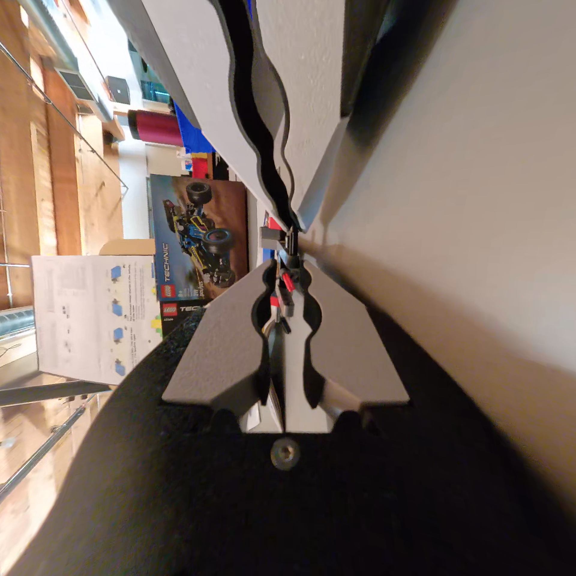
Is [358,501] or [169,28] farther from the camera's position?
[169,28]

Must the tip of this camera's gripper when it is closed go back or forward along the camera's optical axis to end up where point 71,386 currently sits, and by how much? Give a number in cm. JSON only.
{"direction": "forward", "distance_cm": 64.1}

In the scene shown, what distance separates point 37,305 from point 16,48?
17.347ft

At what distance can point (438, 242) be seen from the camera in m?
0.072

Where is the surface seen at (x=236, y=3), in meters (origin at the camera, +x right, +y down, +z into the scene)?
(-0.016, -0.090, 0.077)

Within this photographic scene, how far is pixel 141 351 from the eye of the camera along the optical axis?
1.696ft

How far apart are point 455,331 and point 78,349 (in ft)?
2.379

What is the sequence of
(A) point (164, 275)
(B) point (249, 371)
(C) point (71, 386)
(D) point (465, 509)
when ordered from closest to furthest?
1. (D) point (465, 509)
2. (B) point (249, 371)
3. (A) point (164, 275)
4. (C) point (71, 386)

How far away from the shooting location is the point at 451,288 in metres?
0.069

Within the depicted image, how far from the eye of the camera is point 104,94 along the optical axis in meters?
4.732

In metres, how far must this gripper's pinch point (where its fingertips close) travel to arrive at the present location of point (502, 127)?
0.111

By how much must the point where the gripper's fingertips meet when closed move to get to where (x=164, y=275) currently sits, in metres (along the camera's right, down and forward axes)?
(-0.192, -0.004, 0.223)

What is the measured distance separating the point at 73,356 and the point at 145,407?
0.687 meters

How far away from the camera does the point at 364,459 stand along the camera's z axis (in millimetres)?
49

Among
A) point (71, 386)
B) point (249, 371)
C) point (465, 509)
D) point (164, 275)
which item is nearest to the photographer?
point (465, 509)

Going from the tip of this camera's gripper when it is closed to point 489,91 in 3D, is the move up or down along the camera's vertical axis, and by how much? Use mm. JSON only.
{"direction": "up", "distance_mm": 33}

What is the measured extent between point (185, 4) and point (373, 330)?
0.118 meters

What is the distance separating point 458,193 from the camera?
0.066m

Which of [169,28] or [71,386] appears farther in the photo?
[71,386]

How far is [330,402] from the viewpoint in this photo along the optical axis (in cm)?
7.0

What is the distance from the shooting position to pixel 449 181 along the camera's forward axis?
0.068 m

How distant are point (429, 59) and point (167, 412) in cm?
12.5

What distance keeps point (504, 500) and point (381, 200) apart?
9.0cm

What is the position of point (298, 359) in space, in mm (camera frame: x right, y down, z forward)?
(9, 57, 193)

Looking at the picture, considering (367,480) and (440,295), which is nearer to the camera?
(367,480)

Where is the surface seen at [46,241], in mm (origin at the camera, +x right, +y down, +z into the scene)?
(-4218, -809, 4218)

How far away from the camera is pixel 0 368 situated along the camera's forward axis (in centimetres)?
251.1
